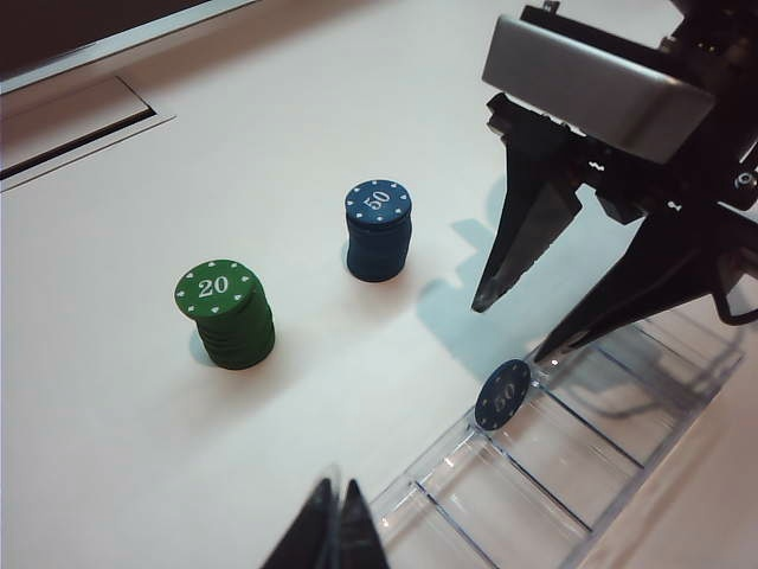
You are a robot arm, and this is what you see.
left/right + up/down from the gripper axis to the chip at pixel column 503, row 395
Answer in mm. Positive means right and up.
[63, -91]
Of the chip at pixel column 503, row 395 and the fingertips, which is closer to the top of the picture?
the chip at pixel column 503, row 395
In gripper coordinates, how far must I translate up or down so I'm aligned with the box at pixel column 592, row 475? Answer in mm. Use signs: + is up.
-121
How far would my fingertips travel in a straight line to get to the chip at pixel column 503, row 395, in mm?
174
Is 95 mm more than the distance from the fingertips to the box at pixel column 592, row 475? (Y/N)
N
